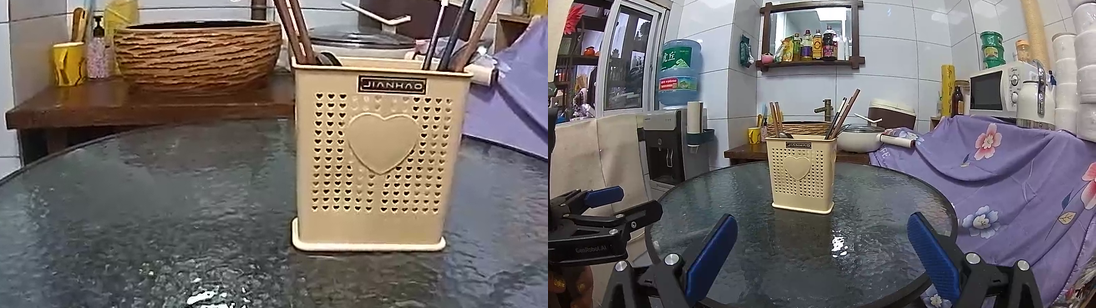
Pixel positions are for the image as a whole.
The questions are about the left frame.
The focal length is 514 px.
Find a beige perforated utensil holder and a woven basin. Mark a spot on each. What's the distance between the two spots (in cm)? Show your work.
Beige perforated utensil holder: pixel (377, 164), depth ≈ 40.3 cm
Woven basin: pixel (195, 50), depth ≈ 97.7 cm
Difference in the image plane ≈ 35.1 cm
Depth difference = 97.7 - 40.3 = 57.4 cm
Straight-line distance = √(difference in the image plane² + depth difference²) = √(35.1² + 57.4²) = 67.3 cm
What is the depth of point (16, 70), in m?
0.991
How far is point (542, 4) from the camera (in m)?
1.266
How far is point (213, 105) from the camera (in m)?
0.979
